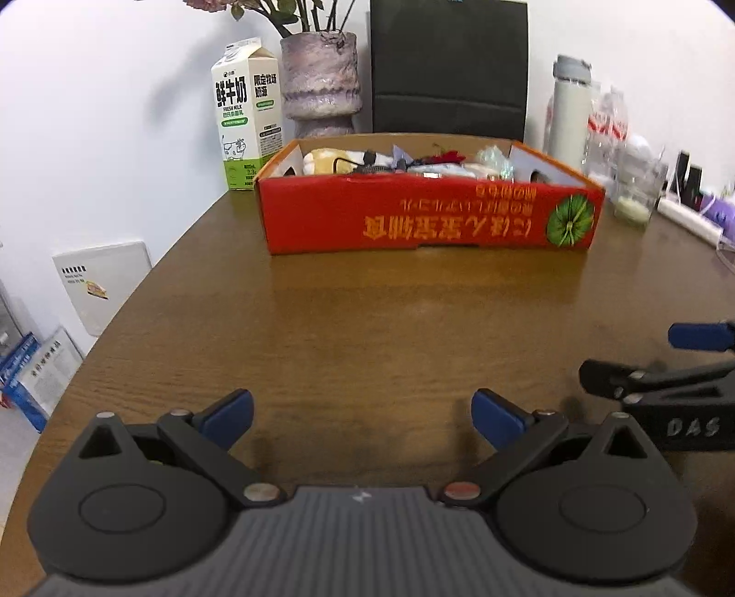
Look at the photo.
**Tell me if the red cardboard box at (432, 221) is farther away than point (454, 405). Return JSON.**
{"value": true}

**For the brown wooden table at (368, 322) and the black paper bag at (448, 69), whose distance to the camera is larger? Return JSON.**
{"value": "black paper bag"}

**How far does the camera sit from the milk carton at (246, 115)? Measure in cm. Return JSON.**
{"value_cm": 40.0}

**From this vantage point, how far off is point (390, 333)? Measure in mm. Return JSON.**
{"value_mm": 213}

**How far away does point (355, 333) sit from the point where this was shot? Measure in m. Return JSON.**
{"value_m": 0.214}

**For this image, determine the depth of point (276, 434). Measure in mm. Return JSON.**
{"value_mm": 155}

